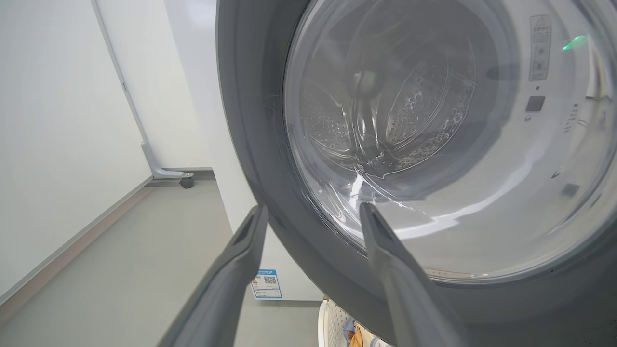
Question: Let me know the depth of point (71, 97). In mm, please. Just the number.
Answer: 689

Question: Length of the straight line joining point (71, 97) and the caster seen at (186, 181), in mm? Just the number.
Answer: 452

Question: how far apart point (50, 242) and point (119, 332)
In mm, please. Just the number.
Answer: 410

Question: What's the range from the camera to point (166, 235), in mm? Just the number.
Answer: 749

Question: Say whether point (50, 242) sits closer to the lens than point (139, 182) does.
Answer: Yep

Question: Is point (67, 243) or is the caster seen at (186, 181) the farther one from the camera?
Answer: caster seen at (186, 181)

